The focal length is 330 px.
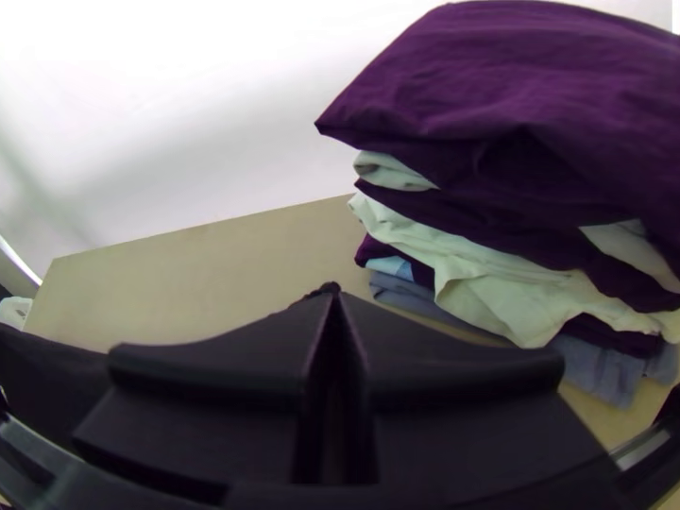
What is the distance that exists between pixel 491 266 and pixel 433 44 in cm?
16.6

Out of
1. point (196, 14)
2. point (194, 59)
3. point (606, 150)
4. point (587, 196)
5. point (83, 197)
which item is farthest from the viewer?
point (83, 197)

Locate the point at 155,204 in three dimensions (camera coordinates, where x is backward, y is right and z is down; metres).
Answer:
(-0.531, -0.345, -0.086)

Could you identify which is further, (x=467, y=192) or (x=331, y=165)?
(x=331, y=165)

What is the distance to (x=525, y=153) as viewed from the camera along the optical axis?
12.6 cm

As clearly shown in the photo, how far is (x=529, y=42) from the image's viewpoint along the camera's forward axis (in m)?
0.133

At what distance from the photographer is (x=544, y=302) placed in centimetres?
20.7

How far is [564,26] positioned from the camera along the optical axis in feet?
0.406

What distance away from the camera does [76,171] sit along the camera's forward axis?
46.6cm

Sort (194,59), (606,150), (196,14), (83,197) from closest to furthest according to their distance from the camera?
(606,150), (196,14), (194,59), (83,197)

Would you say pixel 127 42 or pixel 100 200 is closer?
pixel 127 42

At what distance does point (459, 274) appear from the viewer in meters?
0.250

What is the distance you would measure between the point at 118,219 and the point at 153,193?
15.0 centimetres

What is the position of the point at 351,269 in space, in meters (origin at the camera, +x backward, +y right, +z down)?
(-0.362, 0.013, 0.016)

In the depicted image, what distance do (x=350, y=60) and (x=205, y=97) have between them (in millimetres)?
201

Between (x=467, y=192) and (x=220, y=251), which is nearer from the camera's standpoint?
(x=467, y=192)

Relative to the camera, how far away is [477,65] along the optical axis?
0.486 feet

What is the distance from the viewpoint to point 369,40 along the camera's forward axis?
12.51 inches

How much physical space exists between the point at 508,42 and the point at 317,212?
0.326 meters

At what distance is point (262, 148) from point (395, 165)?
0.987ft

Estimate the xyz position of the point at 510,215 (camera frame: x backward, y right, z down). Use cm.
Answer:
(-17.8, 10.4, -2.2)

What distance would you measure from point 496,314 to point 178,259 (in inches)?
17.43

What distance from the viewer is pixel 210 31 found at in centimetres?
30.0
